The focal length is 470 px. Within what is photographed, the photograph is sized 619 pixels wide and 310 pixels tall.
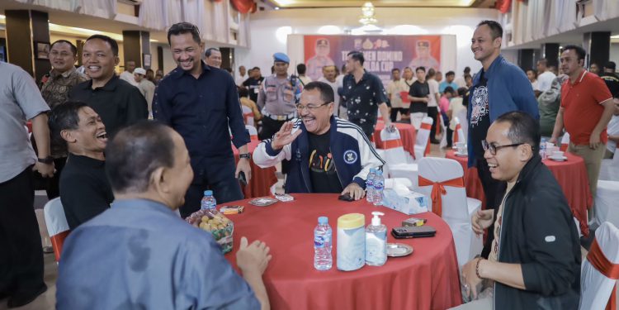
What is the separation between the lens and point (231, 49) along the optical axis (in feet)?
56.1

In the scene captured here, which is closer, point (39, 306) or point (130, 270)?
point (130, 270)

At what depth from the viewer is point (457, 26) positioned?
671 inches

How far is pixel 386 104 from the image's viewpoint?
5.50m

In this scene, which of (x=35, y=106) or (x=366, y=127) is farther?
(x=366, y=127)

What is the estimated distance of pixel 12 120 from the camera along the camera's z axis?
279cm

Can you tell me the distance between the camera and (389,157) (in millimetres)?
5184

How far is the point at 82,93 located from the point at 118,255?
6.88ft

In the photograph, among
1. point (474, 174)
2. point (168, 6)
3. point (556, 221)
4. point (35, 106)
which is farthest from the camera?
point (168, 6)

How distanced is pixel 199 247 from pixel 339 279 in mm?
560

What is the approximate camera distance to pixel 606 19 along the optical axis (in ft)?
27.1

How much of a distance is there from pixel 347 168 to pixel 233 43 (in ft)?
46.4

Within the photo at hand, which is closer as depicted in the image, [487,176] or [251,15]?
[487,176]

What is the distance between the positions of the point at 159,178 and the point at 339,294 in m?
0.68

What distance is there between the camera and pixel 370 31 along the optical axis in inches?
620

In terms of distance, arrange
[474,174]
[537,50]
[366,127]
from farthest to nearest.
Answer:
1. [537,50]
2. [366,127]
3. [474,174]

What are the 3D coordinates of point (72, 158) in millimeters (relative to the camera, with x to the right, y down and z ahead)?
(-982, 14, 1961)

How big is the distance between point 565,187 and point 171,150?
3.63 metres

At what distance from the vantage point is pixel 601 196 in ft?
13.3

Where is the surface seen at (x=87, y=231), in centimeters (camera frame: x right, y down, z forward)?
(-51, 18, 108)

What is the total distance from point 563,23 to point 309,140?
1001cm

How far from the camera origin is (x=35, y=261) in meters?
2.99

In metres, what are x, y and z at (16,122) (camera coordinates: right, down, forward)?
(-1.74, -0.19, 2.81)
